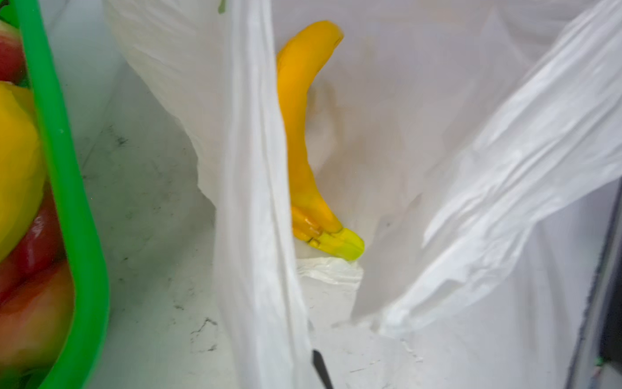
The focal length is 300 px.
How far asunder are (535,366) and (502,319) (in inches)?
1.69

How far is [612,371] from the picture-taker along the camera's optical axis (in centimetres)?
28.7

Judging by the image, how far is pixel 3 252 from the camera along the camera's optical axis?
0.162 m

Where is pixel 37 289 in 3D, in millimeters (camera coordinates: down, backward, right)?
(52, -170, -161)

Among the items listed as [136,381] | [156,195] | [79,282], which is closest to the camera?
[79,282]

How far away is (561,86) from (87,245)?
0.203 meters

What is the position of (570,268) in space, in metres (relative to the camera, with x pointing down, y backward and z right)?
(0.072, -0.320, 0.270)

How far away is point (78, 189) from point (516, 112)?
20.2 centimetres

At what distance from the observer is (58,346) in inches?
6.42

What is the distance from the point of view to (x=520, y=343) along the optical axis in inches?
10.94

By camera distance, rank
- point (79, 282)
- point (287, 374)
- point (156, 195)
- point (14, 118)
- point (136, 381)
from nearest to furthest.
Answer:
point (287, 374) < point (79, 282) < point (14, 118) < point (136, 381) < point (156, 195)

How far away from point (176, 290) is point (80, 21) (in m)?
0.306

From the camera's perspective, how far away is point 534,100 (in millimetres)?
78

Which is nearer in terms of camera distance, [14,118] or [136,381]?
[14,118]

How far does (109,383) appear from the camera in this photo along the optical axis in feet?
0.682

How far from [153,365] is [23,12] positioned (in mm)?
251

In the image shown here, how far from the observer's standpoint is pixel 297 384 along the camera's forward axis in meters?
0.067

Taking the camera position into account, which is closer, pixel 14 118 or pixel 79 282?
pixel 79 282

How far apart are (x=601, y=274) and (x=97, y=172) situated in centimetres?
51.4

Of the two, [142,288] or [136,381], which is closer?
[136,381]

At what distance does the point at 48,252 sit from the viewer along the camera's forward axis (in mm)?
194

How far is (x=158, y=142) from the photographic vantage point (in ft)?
0.946

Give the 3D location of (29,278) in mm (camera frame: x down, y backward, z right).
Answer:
(50, -185, -181)
